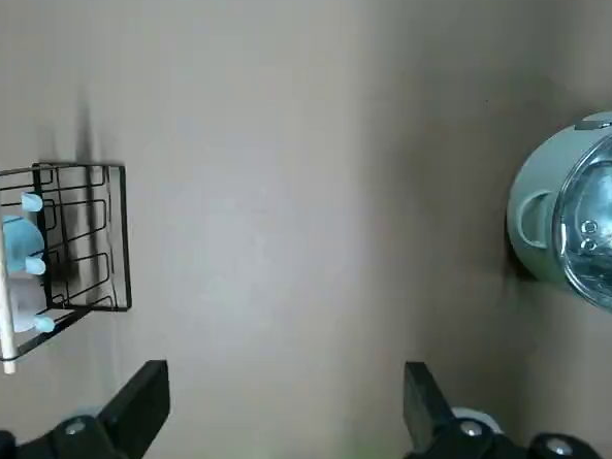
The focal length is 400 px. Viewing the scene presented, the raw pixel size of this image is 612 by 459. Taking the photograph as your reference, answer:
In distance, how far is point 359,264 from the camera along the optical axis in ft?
2.028

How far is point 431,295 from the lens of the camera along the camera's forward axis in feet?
2.044

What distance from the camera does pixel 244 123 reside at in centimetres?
58.9

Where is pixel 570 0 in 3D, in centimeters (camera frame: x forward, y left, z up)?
(55.1, -36.4, 31.6)

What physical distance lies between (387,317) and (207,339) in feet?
0.954

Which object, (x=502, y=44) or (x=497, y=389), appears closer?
(x=502, y=44)

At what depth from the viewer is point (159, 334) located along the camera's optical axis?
646 millimetres

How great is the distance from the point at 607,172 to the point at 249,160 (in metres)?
0.501

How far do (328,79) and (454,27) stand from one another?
190 millimetres

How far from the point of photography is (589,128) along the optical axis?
1.621 ft

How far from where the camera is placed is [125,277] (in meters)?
0.631

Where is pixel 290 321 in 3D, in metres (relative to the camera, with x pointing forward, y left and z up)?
(0.636, 0.025, -0.146)

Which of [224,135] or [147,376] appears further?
[224,135]

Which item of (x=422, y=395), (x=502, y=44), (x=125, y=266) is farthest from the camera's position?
(x=125, y=266)

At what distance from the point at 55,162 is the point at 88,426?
624 mm

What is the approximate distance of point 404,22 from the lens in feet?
1.840

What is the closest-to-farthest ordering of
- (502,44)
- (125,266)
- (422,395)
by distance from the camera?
(422,395) → (502,44) → (125,266)

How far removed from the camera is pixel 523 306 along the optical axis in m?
0.622

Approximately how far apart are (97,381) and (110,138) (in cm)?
39.9

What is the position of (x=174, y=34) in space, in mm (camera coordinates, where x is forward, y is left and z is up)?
(572, 186, 277)

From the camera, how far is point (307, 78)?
577 millimetres

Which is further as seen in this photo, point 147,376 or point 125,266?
point 125,266

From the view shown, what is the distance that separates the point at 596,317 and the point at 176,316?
2.188 feet
